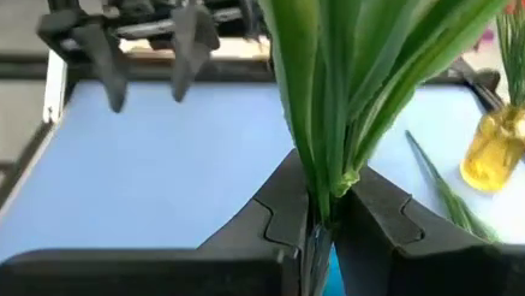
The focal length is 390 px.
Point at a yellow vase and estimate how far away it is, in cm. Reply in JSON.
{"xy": [502, 134], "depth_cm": 50.0}
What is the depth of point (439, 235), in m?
0.061
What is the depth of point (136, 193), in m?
0.483
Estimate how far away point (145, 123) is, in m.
0.600
